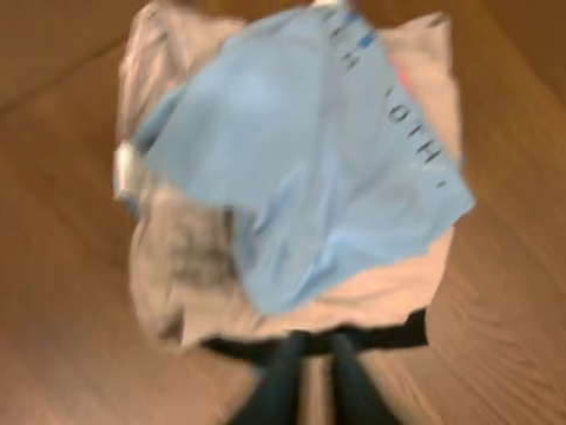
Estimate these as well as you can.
sensor-to-off-white cloth @ [165, 260] distance: 30.3 centimeters
sensor-to-sky-blue T-shirt @ [318, 177] distance: 23.5 centimeters
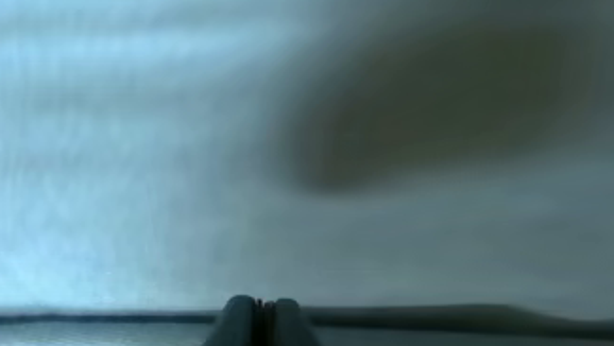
sensor-to-spot at pixel [327, 101] distance: 11.7 centimeters
sensor-to-T-shirt @ [229, 110] distance: 12.2 centimeters
